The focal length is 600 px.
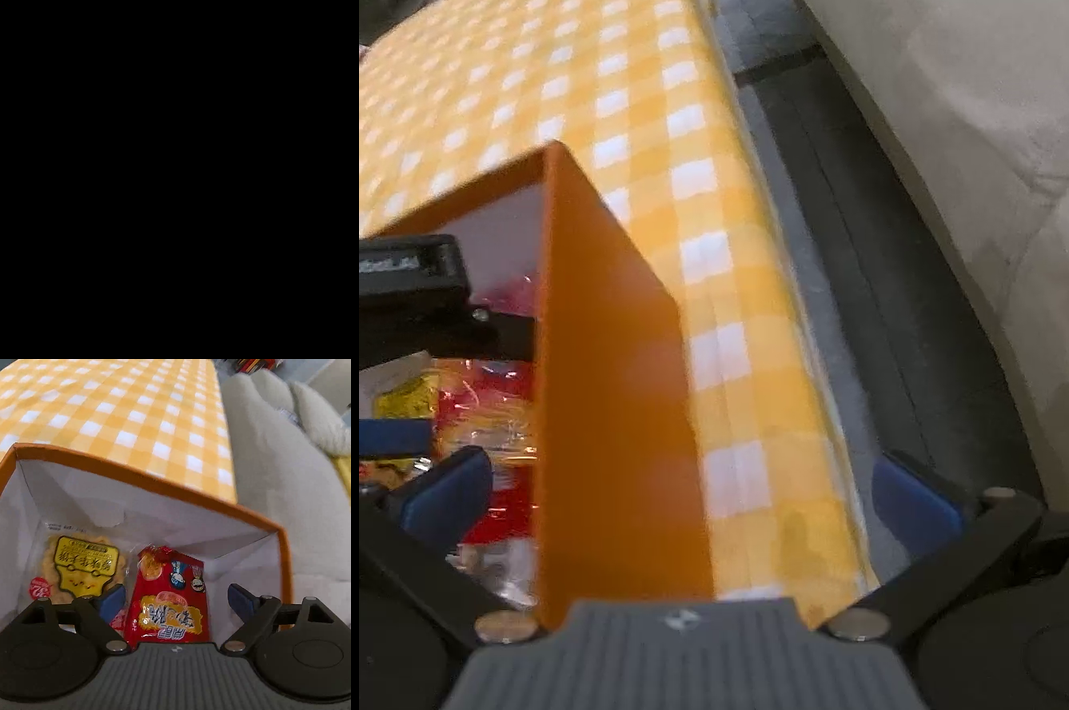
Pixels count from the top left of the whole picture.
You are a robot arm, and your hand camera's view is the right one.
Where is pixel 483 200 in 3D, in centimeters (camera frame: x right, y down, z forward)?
(-9.5, -6.3, 22.9)

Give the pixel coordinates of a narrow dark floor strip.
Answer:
(822,158)

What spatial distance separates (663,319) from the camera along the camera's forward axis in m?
0.264

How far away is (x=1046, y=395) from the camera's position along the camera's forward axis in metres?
0.357

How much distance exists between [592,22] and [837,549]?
0.525 metres

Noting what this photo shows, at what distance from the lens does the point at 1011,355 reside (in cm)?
42.0

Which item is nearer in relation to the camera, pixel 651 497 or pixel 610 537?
pixel 610 537

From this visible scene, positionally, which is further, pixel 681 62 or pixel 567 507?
pixel 681 62

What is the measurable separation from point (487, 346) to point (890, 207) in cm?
76.5

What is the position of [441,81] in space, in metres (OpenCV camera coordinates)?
(-0.317, -0.315, 0.593)

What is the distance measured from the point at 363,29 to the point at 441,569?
3262 millimetres

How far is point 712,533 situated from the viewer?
23.7cm

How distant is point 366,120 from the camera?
0.638 metres

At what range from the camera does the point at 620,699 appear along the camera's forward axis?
0.046 metres

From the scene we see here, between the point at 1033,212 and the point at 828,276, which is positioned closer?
the point at 1033,212

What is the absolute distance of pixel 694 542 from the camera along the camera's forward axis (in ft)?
0.716

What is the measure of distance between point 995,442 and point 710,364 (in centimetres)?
49.4

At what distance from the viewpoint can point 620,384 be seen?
19.7 cm
